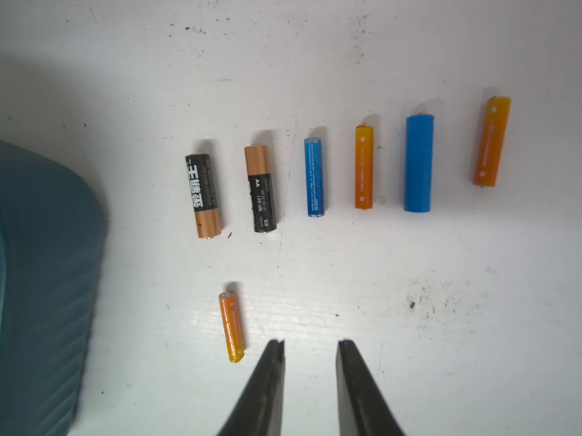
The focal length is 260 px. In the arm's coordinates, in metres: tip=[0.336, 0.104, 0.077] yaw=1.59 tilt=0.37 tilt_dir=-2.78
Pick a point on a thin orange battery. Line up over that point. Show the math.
Thin orange battery: at (227, 298)
Where the gripper would land: (319, 278)
Offset right in the image: about -0.059 m
Offset up in the image: about -0.014 m
Image right, in the arm's axes = (cos(yaw), sin(yaw)) = (cos(1.59), sin(1.59)) = (-0.019, 1.000)
Image up, in the arm's axes = (-sin(yaw), cos(yaw)) = (-1.000, -0.019)
Move = offset right * image right + offset up * image up = -0.059 * (-0.019, 1.000) + (-0.014) * (-1.000, -0.019) = (0.015, -0.059) m
Goal = tip + move = (0.336, 0.104) + (0.015, -0.059) = (0.351, 0.045) m
Length of the move = sqrt(0.015^2 + (-0.059)^2) = 0.061 m
Lined up before moving (within 0.02 m)? 0.061 >= 0.02, so no
